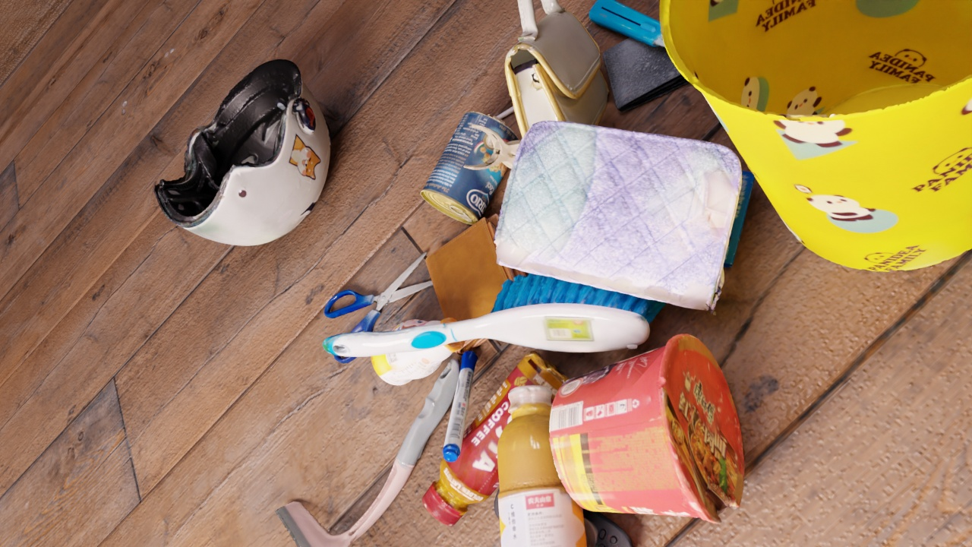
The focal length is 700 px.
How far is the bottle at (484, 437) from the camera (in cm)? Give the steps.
Edge pixels: (551, 365), (436, 519)
True span ~ 17.9 cm
Apparent span = sqrt((551 - 436)**2 + (519 - 365)**2) = 192 px
Depth = focal length * true span / apparent span = 700 * 17.9 / 192 = 65.3 cm
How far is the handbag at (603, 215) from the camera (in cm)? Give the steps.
Edge pixels: (506, 185), (731, 230)
True span ~ 19.7 cm
Apparent span = sqrt((731 - 506)**2 + (230 - 185)**2) = 229 px
Depth = focal length * true span / apparent span = 700 * 19.7 / 229 = 60.2 cm
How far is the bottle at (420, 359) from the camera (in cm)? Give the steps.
Edge pixels: (377, 375), (448, 347)
True span ~ 8.1 cm
Apparent span = sqrt((448 - 377)**2 + (375 - 347)**2) = 76 px
Depth = focal length * true span / apparent span = 700 * 8.1 / 76 = 74.6 cm
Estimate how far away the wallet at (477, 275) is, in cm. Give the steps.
Edge pixels: (451, 239), (484, 342)
True span ~ 11.7 cm
Apparent span = sqrt((484 - 451)**2 + (342 - 239)**2) = 108 px
Depth = focal length * true span / apparent span = 700 * 11.7 / 108 = 75.8 cm
